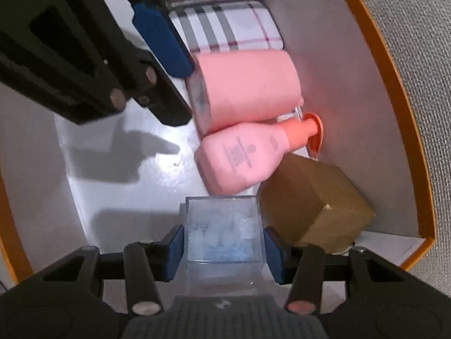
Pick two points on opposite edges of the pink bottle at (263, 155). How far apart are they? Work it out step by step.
Physical size: about 3.7 cm
Opposite edges: (251, 123), (271, 175)
Size in the image = sqrt((271 - 251)^2 + (175 - 123)^2) = 56 px
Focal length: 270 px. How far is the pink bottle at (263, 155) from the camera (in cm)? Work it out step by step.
Depth = focal length * physical size / size in the image = 270 * 3.7 / 56 = 17.8 cm
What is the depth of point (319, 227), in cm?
15.2
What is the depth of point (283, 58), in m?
0.174
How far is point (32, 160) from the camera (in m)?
0.126
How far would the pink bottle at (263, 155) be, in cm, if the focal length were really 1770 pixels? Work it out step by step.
Depth = focal length * physical size / size in the image = 1770 * 3.7 / 56 = 116.9 cm
